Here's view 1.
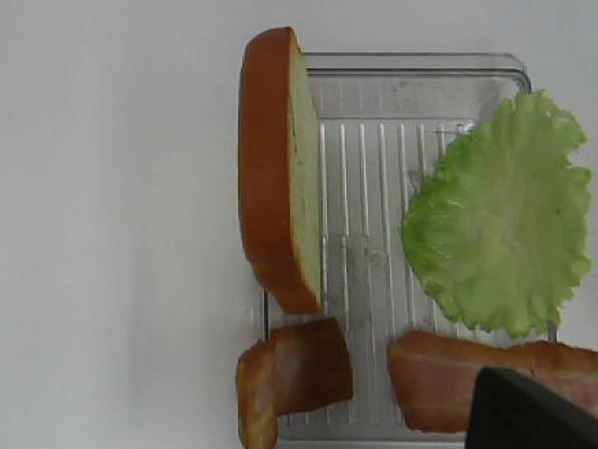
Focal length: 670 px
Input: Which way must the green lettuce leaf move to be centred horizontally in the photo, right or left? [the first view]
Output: left
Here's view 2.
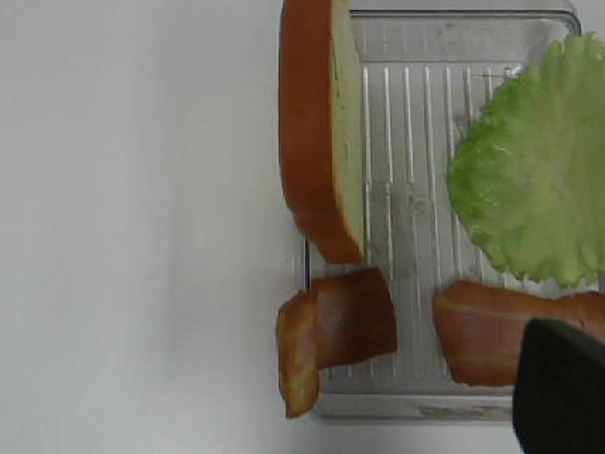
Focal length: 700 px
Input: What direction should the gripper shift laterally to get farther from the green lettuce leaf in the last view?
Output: left
